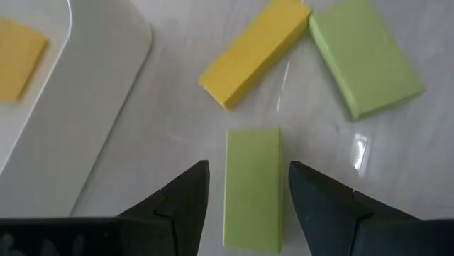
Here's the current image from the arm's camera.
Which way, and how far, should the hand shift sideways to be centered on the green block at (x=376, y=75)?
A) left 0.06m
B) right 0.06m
B
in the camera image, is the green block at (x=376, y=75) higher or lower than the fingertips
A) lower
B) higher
B
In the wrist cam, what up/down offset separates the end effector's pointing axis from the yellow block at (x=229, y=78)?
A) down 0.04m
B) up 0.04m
B
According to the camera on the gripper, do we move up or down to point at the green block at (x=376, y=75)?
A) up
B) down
A
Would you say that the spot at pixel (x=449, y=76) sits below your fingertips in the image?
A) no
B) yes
A
